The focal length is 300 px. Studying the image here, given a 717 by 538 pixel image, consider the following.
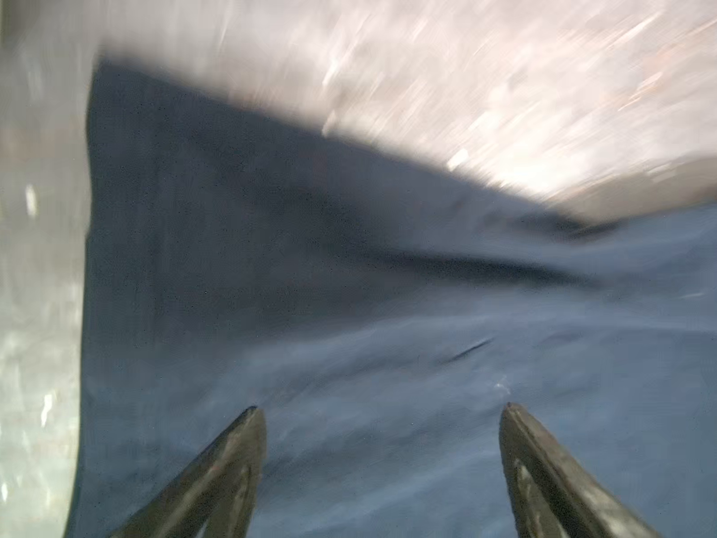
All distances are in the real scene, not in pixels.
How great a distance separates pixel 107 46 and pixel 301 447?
0.194 metres

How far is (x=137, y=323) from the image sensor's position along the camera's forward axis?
0.470 feet

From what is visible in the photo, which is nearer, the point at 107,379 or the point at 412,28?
the point at 107,379

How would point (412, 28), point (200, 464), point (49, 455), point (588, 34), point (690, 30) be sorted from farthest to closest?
1. point (690, 30)
2. point (588, 34)
3. point (412, 28)
4. point (49, 455)
5. point (200, 464)

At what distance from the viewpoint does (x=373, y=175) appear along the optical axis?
0.164m

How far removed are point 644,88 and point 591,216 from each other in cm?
11.1

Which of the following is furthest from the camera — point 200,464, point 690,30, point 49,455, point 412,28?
point 690,30

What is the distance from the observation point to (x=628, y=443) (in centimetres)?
19.7

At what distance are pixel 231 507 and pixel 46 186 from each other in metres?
0.144

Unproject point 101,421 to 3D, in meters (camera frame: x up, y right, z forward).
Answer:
(-0.061, -0.109, 0.141)

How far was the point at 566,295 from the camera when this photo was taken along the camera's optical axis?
7.34 inches

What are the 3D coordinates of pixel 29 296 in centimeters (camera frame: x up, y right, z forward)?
(-1.0, -13.4, 13.6)

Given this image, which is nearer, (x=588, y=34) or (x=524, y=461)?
(x=524, y=461)

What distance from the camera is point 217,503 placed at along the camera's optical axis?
7.5 cm

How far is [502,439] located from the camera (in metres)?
0.089

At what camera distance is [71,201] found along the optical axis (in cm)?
13.9

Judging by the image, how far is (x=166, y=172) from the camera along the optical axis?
0.477 ft

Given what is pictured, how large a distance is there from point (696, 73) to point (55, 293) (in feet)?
1.447

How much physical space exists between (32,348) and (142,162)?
84 millimetres

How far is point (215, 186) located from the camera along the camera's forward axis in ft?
0.489

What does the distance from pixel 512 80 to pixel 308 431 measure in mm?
228

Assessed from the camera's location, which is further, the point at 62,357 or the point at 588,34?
the point at 588,34

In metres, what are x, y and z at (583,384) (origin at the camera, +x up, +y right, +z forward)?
(-0.071, 0.149, 0.188)
